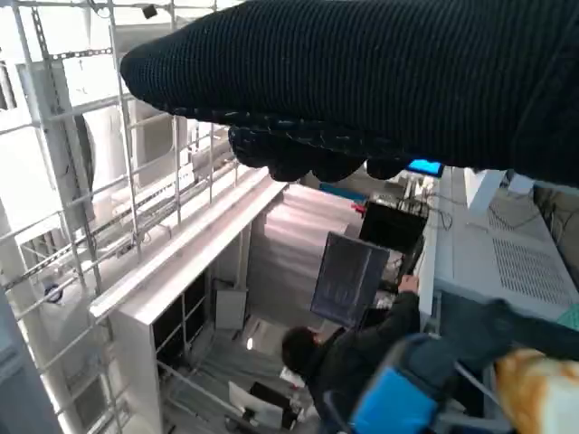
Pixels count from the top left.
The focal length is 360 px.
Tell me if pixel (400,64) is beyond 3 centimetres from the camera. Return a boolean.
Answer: true
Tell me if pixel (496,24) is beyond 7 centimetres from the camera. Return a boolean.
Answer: false
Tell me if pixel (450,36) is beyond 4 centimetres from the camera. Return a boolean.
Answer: true
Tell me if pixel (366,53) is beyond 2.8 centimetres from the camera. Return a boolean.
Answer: true
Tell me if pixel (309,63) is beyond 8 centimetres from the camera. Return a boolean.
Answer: false
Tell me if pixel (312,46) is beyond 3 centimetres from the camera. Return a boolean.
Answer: true
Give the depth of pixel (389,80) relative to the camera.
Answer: 6.2 centimetres
